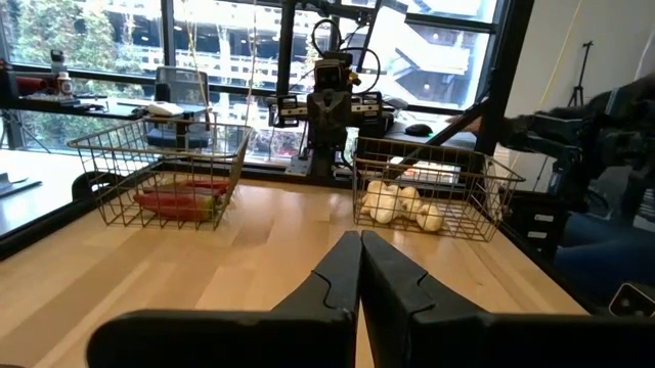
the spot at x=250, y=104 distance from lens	3312 mm.
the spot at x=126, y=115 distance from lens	1877 mm.
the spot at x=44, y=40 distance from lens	2926 mm.
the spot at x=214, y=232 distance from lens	501 mm.
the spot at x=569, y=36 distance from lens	2745 mm.
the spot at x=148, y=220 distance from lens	511 mm.
